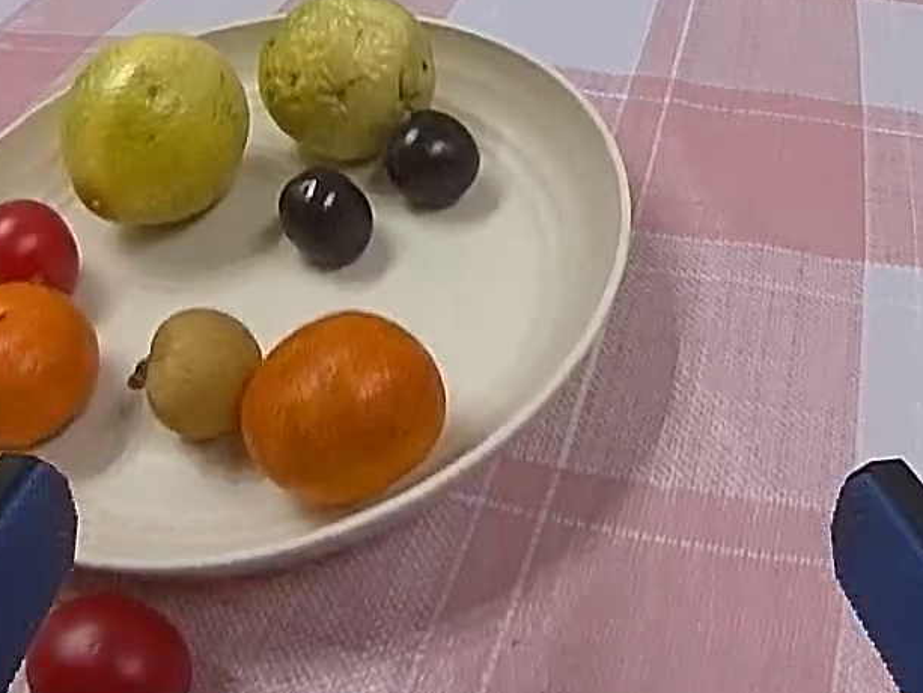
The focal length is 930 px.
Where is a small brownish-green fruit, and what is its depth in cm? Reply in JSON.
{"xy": [198, 366], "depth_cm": 18.8}
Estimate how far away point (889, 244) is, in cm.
22.8
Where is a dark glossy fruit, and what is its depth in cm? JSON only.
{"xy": [322, 210], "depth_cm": 22.9}
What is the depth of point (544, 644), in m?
0.161
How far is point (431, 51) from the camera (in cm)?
25.9
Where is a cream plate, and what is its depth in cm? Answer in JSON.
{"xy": [506, 277], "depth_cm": 22.9}
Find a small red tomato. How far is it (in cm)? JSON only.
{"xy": [106, 659], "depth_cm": 14.0}
